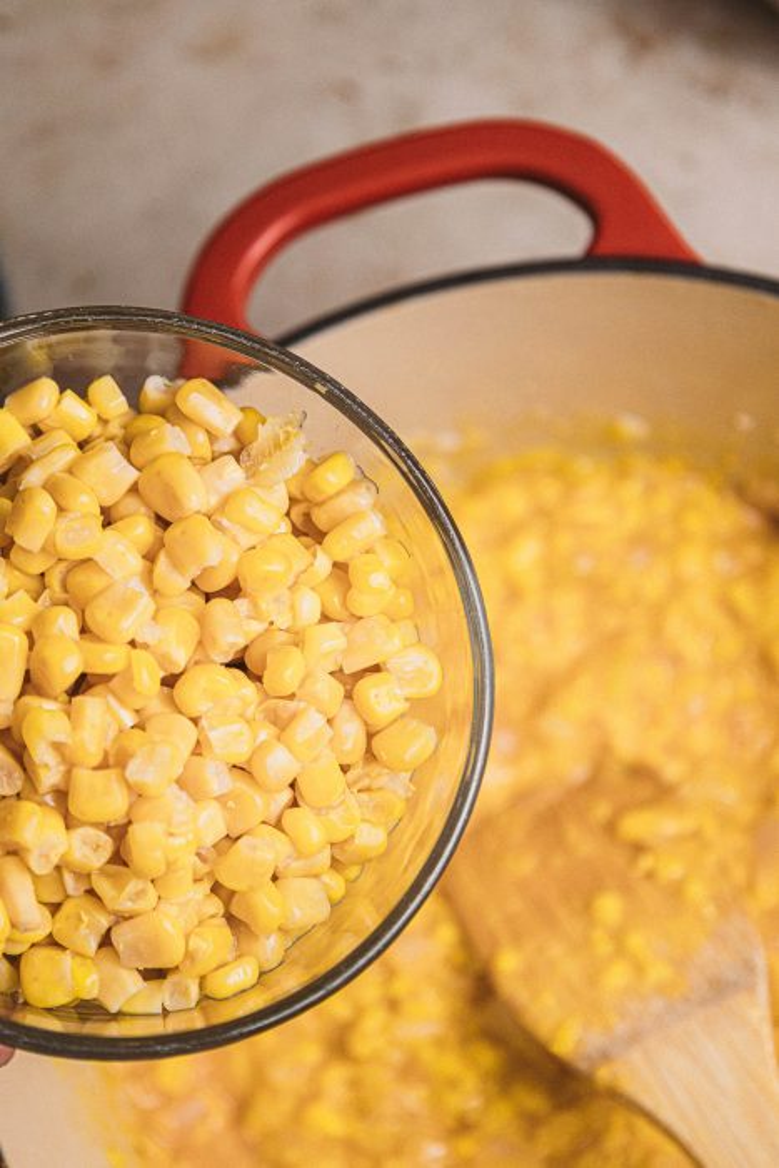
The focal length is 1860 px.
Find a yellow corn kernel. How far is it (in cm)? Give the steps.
Position in the image: (149, 941)
Edge pixels: (112, 940), (185, 943)
Apparent size = sqrt((185 - 112)^2 + (943 - 940)^2) = 73 px
Real size: about 1.1 cm
Distance = focal length * real size / apparent size = 1860 * 1.1 / 73 = 28.0 cm
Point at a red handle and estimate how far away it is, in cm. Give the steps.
Position in the image: (414, 176)
Edge pixels: (204, 246), (629, 171)
Apparent size = sqrt((629 - 204)^2 + (246 - 171)^2) = 432 px
Real size: about 8.8 cm
Distance = focal length * real size / apparent size = 1860 * 8.8 / 432 = 37.9 cm
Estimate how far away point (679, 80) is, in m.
0.49
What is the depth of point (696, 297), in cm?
39.2
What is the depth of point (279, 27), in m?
0.50
